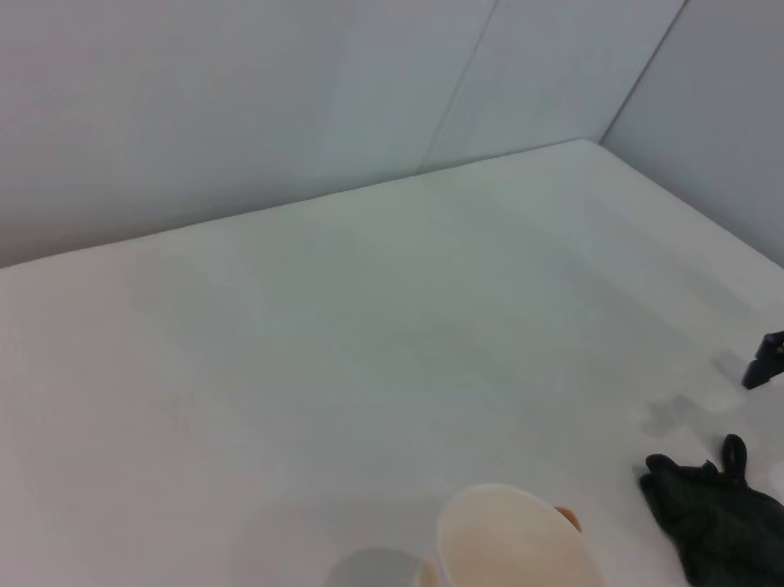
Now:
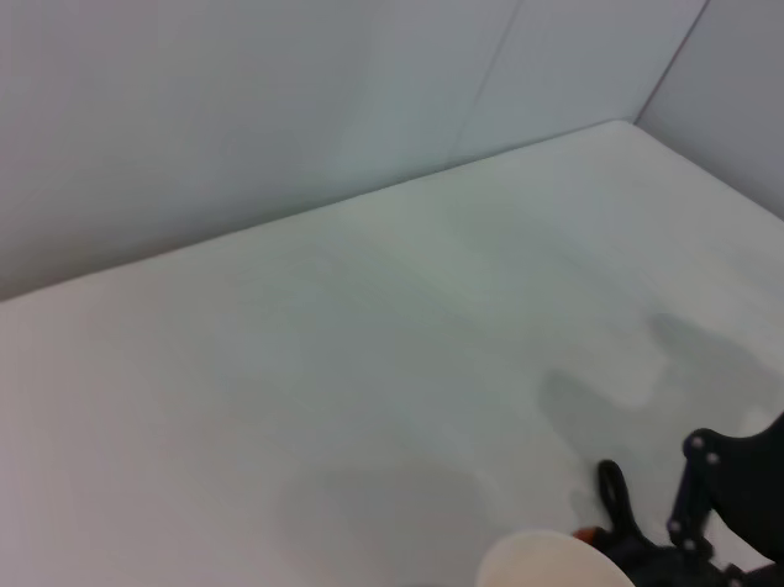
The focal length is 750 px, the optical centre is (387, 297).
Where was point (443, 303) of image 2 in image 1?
[415, 295]
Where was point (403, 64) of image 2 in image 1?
[381, 68]
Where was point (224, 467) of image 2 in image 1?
[201, 432]
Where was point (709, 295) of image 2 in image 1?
[667, 300]
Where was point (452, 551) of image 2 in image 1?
[417, 517]
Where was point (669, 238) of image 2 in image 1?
[631, 247]
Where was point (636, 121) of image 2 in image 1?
[601, 140]
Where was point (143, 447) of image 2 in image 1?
[124, 410]
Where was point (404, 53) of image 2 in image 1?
[382, 57]
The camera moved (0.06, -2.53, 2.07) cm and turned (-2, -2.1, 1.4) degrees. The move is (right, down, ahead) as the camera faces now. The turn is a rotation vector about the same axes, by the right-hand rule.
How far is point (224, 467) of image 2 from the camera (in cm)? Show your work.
Match in image 1: (201, 432)
Lens distortion: small
With the camera's turn undone = (201, 432) rotated by (2, 2.1, -1.4) degrees = (234, 408)
Parallax in y = 408 - 467 = -59 px
Pixels from centre = 408 - 297 = 111 px
Depth = (focal length × move down - pixels from centre × move ahead) / parallax = (750 × (-2.53) - 111 × 2.07) / (-59) = (-1897.5 - 229.77) / (-59) = -2127.27 / (-59) = 36.1 cm
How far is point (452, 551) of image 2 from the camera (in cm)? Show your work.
Match in image 1: (417, 517)
Lens distortion: small
With the camera's turn undone = (417, 517) rotated by (2, 2.1, -1.4) degrees = (449, 488)
Parallax in y = 488 - 551 = -63 px
Pixels from centre = 488 - 297 = 191 px
Depth = (focal length × move down - pixels from centre × move ahead) / parallax = (750 × (-2.53) - 191 × 2.07) / (-63) = (-1897.5 - 395.37) / (-63) = -2292.87 / (-63) = 36.4 cm
